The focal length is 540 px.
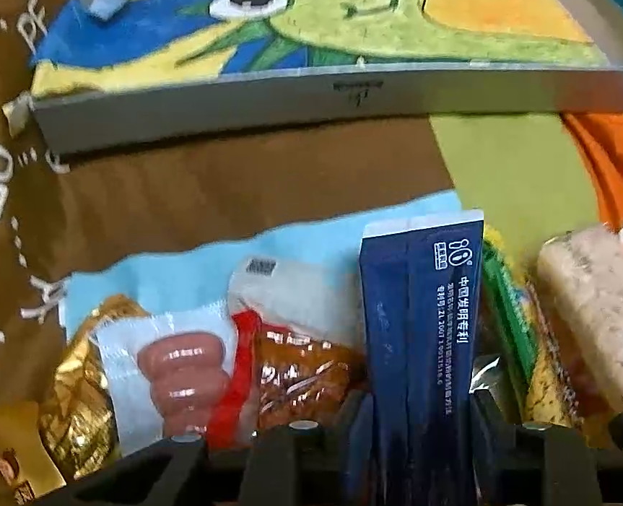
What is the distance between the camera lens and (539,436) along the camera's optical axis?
92mm

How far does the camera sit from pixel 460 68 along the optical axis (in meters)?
0.236

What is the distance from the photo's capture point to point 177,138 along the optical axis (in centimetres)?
27.7

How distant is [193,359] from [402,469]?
9.2 cm

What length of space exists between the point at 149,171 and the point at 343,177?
0.101 metres

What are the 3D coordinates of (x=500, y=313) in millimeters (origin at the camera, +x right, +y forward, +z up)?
(69, 190, -22)

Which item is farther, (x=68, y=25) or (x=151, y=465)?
(x=68, y=25)

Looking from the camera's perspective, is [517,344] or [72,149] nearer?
[517,344]

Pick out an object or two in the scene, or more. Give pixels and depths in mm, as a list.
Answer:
- bed (241, 202): 256 mm
- blue packet (418, 354): 159 mm
- tray (342, 95): 246 mm

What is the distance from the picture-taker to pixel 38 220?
242 mm

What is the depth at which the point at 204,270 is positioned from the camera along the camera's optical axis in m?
0.236

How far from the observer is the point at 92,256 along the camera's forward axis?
0.252 m

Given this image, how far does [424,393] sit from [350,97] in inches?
5.86

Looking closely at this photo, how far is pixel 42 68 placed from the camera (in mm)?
247

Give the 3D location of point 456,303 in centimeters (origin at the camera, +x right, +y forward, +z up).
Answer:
(4.4, 16.2, -1.6)

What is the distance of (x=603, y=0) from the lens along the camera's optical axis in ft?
0.974

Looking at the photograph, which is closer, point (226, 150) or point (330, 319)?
point (330, 319)

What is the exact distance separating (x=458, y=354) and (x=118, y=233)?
0.584 feet
